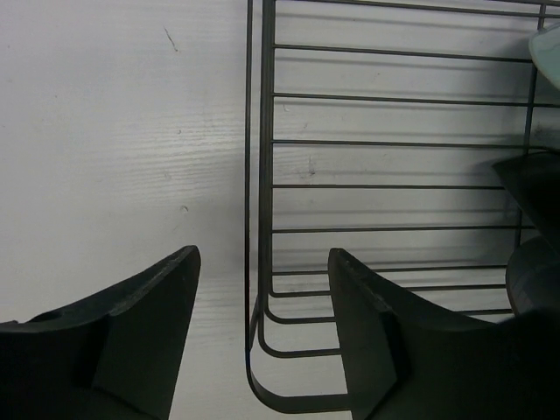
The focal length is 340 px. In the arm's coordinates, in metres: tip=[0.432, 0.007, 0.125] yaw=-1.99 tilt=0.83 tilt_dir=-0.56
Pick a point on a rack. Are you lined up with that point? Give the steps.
Rack: pixel (353, 15)
Going straight down, the gripper lands at: (248, 230)
Error right in the image ≈ 0.073 m
Error up in the image ≈ 0.152 m
Image right, in the arm's axes = (cos(yaw), sin(yaw)) = (cos(-1.99), sin(-1.99)) = (-0.407, -0.913)
Image up, in the arm's axes = (-sin(yaw), cos(yaw)) = (0.913, -0.407)
Move = error right * image right + error up * image up = 0.073 * (-0.407, -0.913) + 0.152 * (0.913, -0.407) = (0.109, -0.129) m
Goal = tip + move = (0.432, 0.007) + (0.109, -0.129) = (0.541, -0.122) m
Distance to move = sqrt(0.109^2 + (-0.129)^2) = 0.169 m
Lined up (within 0.02 m)? 0.169 >= 0.02, so no
